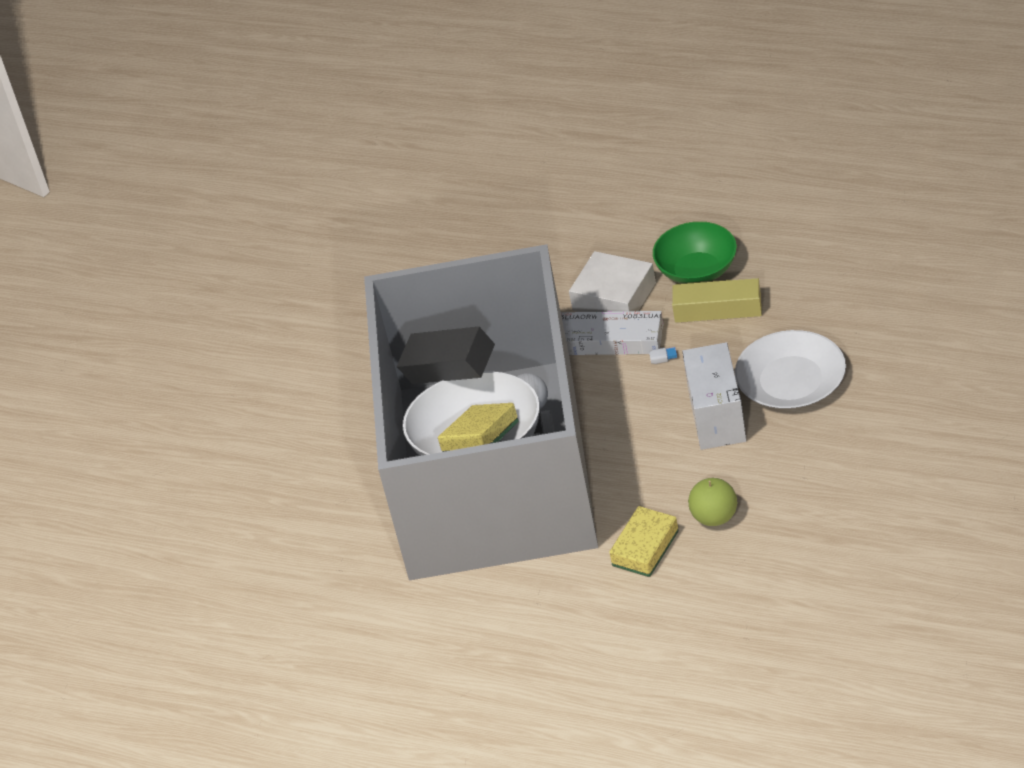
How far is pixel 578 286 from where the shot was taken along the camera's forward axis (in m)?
3.972

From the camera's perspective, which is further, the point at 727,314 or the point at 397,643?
the point at 727,314

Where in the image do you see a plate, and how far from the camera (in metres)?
[790,369], 3.834 metres

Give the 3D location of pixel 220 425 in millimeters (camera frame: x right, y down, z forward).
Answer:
(-424, 60, 3940)

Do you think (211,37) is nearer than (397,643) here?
No

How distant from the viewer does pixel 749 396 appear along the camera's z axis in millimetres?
3783

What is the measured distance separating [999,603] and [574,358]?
0.766 metres

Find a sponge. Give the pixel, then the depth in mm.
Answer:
[479, 426], 3620 mm

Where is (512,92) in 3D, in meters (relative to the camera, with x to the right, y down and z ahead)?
(0.001, -0.472, 4.389)

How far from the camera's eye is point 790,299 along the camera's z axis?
12.933 feet

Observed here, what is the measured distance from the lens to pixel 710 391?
146.31 inches

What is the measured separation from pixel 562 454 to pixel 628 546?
0.174 m

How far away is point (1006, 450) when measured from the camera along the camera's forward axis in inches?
144.32

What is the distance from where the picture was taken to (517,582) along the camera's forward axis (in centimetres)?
363.4

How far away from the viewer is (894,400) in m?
3.765

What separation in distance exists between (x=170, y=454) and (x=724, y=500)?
0.835m

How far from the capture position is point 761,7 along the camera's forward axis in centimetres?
444.6

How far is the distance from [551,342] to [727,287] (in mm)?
270

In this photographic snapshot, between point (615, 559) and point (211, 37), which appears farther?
point (211, 37)
